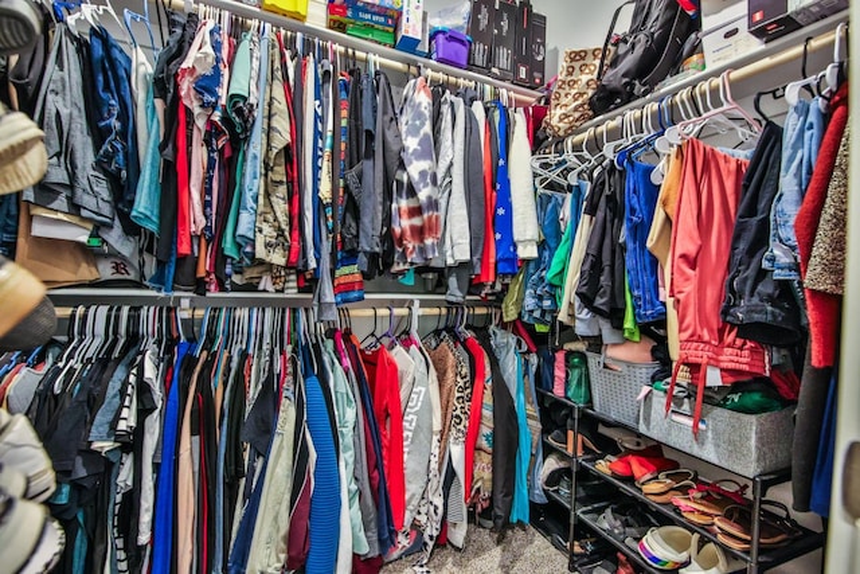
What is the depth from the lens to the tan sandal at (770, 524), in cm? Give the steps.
Opposite edges: (715, 535), (799, 530)
Real size parallel to the image plane ≈ 24.0 cm
Apparent size = sqrt((799 - 715)^2 + (535 - 530)^2) = 84 px
Focal length ≈ 390 px
Depth = focal length * real size / apparent size = 390 * 24.0 / 84 = 111.4 cm
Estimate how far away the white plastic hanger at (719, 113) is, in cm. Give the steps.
Opposite edges: (673, 128), (760, 128)
Real size parallel to the image plane ≈ 25.8 cm
Apparent size = 760 - 673 = 87 px
Depth = focal length * real size / apparent size = 390 * 25.8 / 87 = 115.7 cm
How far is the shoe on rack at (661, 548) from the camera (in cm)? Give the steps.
Opposite edges: (637, 548), (691, 548)
Real size parallel to the image plane ≈ 18.3 cm
Apparent size = 691 - 637 = 54 px
Depth = focal length * real size / apparent size = 390 * 18.3 / 54 = 132.2 cm
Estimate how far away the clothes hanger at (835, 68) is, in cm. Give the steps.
Opposite edges: (841, 22), (830, 111)
Real size parallel to the image plane ≈ 19.5 cm
Apparent size = sqrt((841 - 830)^2 + (111 - 22)^2) = 90 px
Depth = focal length * real size / apparent size = 390 * 19.5 / 90 = 84.5 cm
